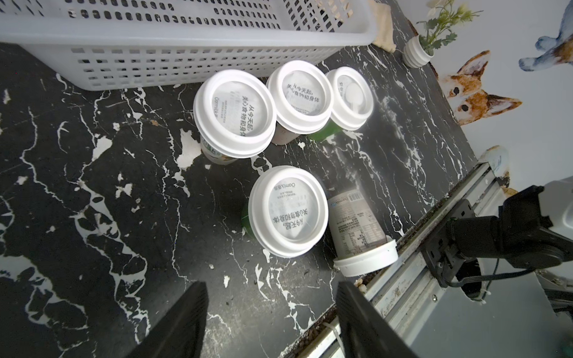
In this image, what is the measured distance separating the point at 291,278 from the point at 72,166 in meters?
0.229

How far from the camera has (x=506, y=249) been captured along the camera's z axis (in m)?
0.332

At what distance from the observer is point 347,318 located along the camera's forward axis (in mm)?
91

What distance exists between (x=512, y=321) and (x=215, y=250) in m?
0.585

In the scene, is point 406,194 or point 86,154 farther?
point 406,194

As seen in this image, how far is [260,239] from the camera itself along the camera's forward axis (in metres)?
0.165

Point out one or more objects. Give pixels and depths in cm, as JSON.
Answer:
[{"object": "white slotted basket", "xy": [174, 33], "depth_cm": 12.8}]

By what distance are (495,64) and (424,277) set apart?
0.507m

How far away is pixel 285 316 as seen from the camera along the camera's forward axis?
0.227m

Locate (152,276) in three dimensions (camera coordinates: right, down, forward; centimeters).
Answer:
(-11.6, 7.9, 17.7)

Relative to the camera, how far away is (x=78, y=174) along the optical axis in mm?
167

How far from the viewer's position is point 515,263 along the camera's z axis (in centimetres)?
32.9

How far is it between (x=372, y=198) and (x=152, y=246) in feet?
0.976

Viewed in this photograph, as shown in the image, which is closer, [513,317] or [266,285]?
[266,285]

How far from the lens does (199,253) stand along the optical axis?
0.652ft

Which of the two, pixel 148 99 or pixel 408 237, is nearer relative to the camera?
pixel 148 99

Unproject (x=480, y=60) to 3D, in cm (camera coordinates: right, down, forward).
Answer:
(46.7, -26.9, 53.3)

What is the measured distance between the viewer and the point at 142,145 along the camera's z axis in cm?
19.5
